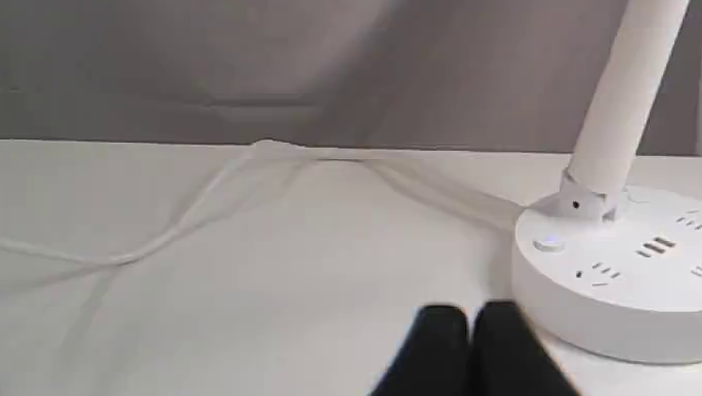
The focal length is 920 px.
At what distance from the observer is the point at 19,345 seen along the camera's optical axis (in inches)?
19.46

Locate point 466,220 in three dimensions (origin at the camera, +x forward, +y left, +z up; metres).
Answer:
(0.601, -0.076, -0.015)

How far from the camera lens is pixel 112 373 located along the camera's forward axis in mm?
471

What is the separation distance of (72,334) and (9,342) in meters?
0.03

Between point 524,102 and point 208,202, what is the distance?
0.93m

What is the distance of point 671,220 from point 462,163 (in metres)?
0.18

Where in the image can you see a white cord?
(71, 252)

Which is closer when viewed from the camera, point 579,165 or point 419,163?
point 579,165

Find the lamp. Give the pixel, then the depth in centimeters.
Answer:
[644, 282], 47.5 centimeters

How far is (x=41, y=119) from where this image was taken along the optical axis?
5.219 ft

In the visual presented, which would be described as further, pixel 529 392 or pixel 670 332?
pixel 670 332

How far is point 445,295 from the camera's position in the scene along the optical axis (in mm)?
522

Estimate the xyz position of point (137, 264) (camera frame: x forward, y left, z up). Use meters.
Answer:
(0.563, 0.123, -0.038)

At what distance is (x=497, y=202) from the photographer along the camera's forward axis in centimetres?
62.3

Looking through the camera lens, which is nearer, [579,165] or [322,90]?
[579,165]

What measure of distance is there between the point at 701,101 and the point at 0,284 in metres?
1.17

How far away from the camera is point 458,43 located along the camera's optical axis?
57.13 inches

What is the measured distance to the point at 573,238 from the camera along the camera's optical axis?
0.51m

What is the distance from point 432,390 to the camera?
0.09m
